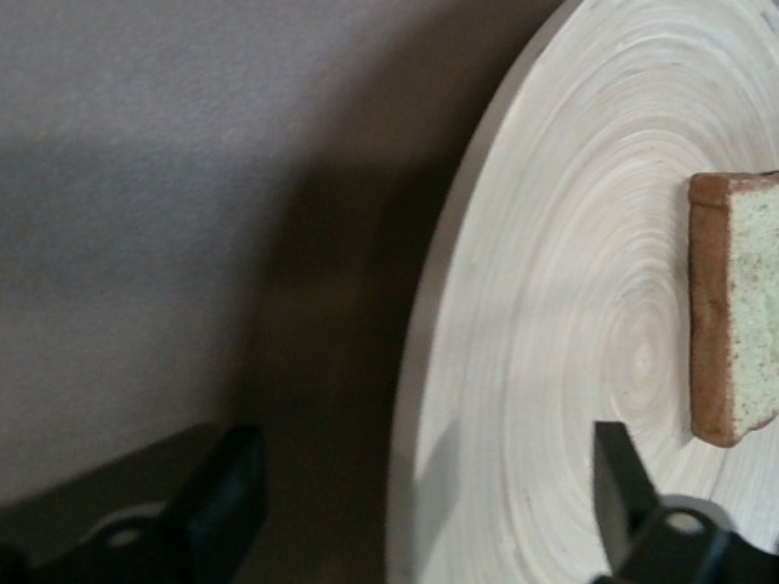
- Can you see the plate?
- yep
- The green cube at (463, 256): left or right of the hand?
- not in view
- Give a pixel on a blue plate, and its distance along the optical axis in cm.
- not in frame
